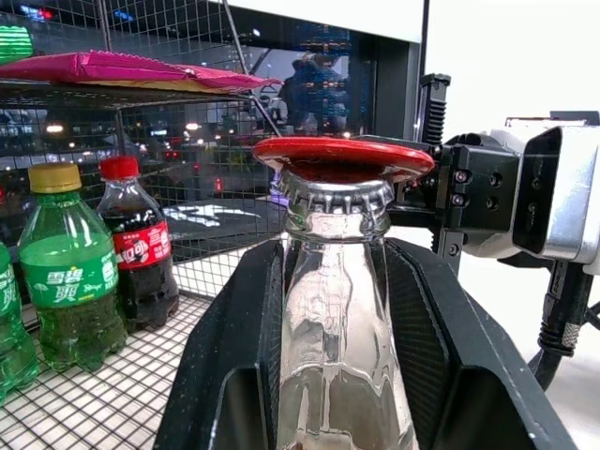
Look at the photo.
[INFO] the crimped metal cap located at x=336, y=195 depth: 8.1 centimetres
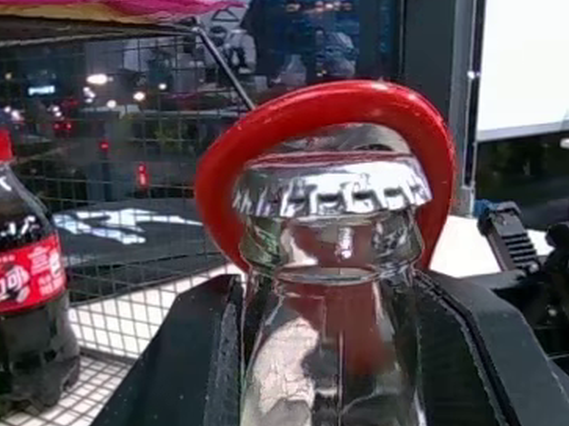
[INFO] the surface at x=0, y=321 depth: 32.5 centimetres
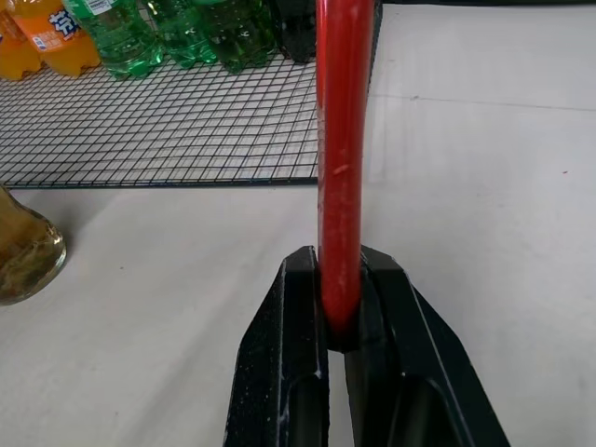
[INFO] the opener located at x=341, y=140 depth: 6.1 centimetres
